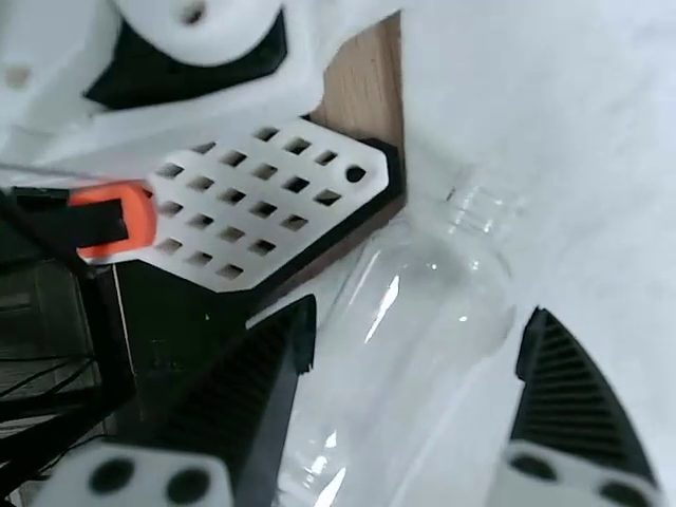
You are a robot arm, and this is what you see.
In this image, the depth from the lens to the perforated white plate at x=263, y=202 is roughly 5.6 inches.
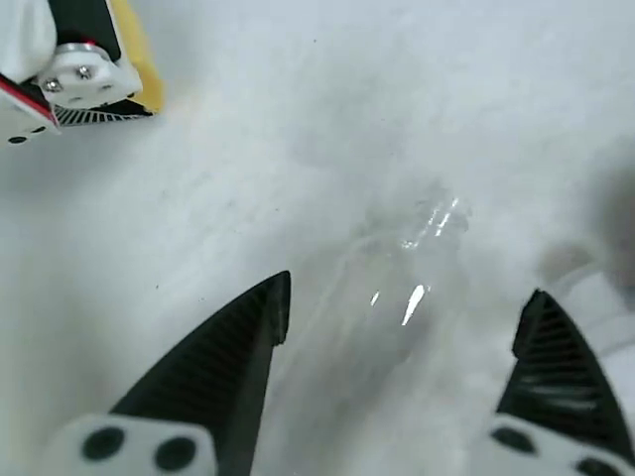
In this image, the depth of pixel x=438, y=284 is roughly 6.6 inches.
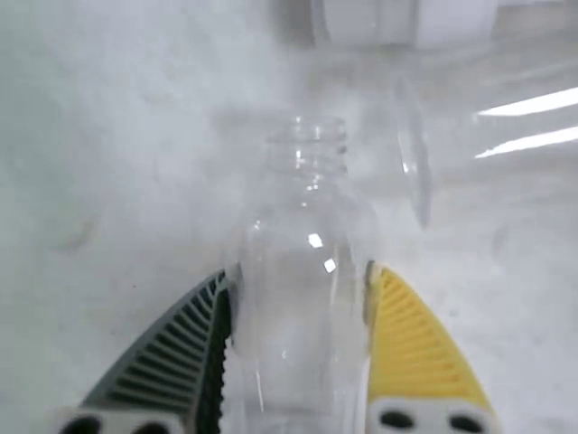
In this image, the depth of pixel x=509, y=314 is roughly 5.3 inches.
